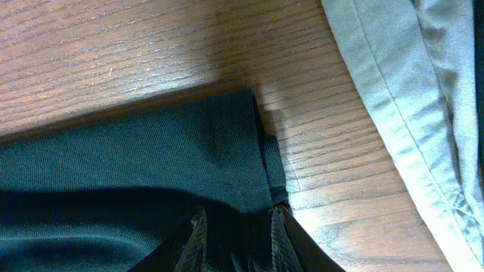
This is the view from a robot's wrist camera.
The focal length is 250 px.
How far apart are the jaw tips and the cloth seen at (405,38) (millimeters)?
109 mm
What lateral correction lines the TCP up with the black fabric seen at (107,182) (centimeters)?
7.3 cm left
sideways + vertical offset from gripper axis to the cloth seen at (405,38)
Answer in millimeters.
74 mm right, then 65 mm up
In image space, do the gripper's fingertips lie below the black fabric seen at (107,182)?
yes
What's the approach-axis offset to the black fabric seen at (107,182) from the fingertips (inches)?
1.5 in
